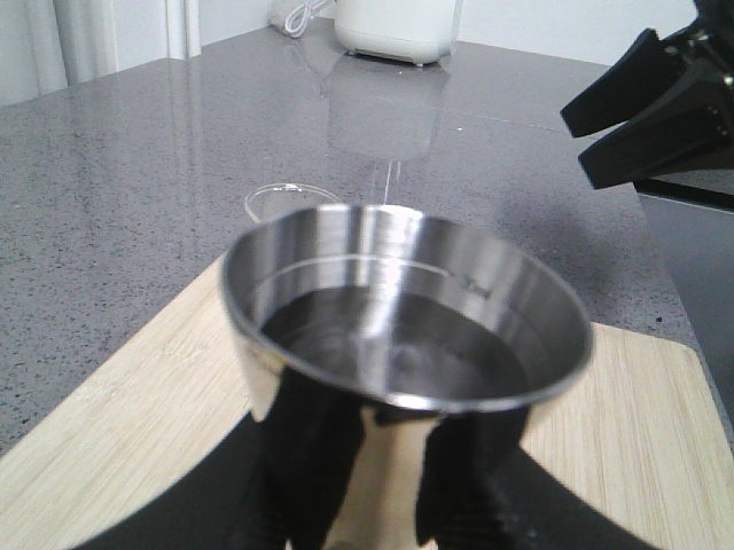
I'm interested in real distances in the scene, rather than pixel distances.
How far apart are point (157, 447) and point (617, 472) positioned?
18.7cm

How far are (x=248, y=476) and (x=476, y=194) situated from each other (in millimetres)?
476

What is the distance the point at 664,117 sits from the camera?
27.7 cm

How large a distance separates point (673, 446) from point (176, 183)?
1.282ft

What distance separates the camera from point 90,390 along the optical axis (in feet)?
0.80

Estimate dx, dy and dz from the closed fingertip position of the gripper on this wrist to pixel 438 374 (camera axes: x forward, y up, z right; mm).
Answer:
(-22, 13, 12)

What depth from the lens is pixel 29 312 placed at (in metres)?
0.31

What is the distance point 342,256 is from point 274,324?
1.6 centimetres

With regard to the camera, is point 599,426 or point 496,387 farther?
point 599,426

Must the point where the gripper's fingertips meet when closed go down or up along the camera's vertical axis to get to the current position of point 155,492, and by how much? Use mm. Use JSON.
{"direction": "down", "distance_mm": 54}

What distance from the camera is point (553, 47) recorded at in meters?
1.24

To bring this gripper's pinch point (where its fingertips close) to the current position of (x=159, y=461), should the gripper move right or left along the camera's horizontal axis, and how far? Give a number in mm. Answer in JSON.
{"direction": "left", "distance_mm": 79}

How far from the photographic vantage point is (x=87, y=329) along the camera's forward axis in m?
0.30

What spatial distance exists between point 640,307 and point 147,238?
34.1 centimetres

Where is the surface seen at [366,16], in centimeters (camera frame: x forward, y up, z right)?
(93.6, 38.8, -0.2)

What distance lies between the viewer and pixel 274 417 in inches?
2.54

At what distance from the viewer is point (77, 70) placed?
0.67 metres

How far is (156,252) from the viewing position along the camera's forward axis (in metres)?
0.37

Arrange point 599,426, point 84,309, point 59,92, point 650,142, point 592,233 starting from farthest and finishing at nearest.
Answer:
1. point 59,92
2. point 592,233
3. point 84,309
4. point 650,142
5. point 599,426

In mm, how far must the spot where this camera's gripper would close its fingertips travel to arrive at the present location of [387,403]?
65

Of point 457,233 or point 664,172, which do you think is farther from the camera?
point 664,172

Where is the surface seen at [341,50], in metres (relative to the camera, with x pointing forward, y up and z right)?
(1.015, 0.360, -0.047)

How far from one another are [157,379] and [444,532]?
0.20 meters

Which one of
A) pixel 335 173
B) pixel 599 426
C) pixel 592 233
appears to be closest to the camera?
pixel 599 426

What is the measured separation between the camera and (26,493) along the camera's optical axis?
199mm

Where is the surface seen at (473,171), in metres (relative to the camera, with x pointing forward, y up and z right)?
(0.582, 0.083, 0.108)

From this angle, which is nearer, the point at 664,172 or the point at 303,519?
the point at 303,519
